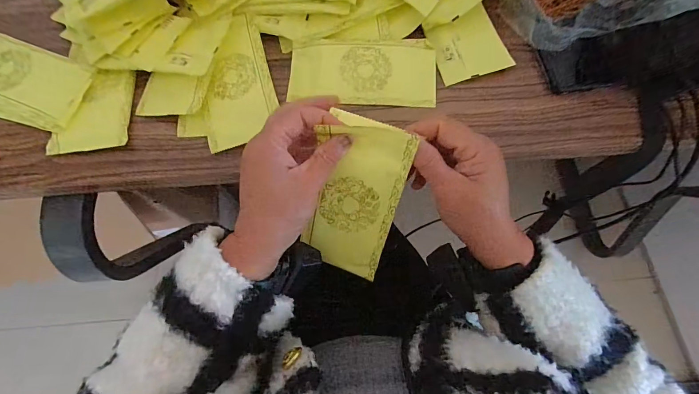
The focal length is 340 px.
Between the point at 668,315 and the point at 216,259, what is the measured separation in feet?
4.38

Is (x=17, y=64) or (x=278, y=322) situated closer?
(x=278, y=322)

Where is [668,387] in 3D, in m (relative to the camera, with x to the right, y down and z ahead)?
(0.259, 0.154, 0.273)

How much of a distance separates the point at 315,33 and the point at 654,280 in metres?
1.26

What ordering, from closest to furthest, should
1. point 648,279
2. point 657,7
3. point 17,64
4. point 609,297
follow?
point 657,7
point 17,64
point 648,279
point 609,297

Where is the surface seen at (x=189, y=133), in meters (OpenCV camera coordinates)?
(-0.178, -0.071, 0.375)

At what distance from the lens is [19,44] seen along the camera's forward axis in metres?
0.41

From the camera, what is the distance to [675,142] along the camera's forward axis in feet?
1.21

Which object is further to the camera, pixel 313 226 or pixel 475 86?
pixel 475 86

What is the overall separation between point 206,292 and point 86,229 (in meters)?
0.25

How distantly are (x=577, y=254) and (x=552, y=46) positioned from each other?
1.11 meters

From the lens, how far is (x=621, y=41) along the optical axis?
1.223 feet

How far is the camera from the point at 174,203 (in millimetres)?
893

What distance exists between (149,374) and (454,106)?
0.39 m

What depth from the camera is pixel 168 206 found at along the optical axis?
872 mm

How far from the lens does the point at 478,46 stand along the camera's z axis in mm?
406

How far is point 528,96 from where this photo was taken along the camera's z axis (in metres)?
0.40

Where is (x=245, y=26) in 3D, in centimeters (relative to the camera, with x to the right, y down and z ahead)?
(-12.5, -20.5, 40.3)

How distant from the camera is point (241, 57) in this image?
0.39m

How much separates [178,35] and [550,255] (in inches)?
17.65

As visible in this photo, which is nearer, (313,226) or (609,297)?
(313,226)

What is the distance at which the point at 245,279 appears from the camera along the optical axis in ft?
0.81

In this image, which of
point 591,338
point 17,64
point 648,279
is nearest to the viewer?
point 591,338
